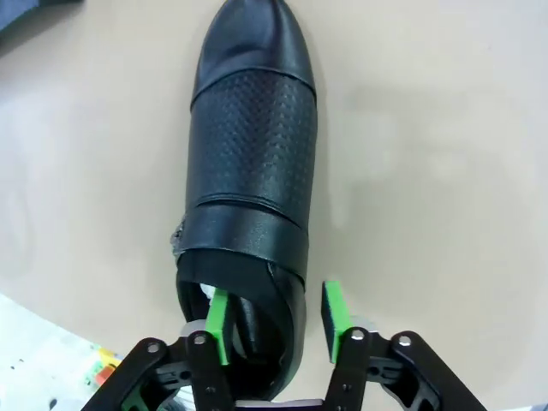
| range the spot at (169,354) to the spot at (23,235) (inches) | 15 |
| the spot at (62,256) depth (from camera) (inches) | 12 |
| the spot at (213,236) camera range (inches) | 6 |
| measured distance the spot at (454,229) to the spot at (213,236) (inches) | 7 |
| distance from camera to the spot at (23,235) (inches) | 13 |
